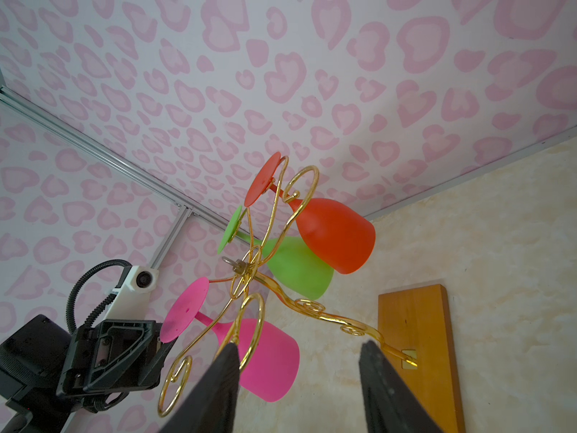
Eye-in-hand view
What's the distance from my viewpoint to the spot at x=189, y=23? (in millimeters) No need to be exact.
437 mm or so.
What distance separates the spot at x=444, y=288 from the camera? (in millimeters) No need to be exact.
Depth: 385 mm.
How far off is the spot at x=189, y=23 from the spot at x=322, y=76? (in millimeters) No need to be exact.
The distance is about 252 mm.
